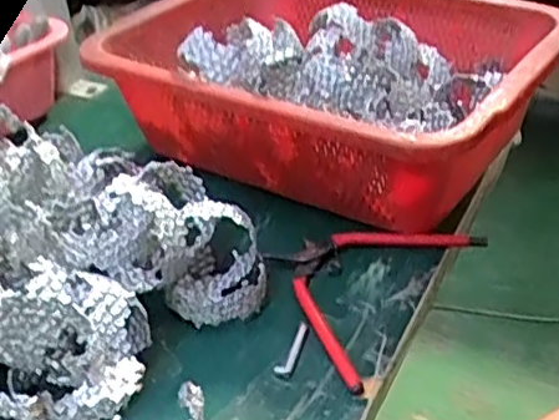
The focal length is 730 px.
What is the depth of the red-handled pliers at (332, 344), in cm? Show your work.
Opposite edges: (264, 257), (487, 241)
Physical size across the line of sight: about 15.0 cm
Size in pixels = sqrt((487 - 264)^2 + (257 - 241)^2) = 224 px
Distance from the camera = focal length * physical size / size in pixels = 730 * 15.0 / 224 = 48.9 cm
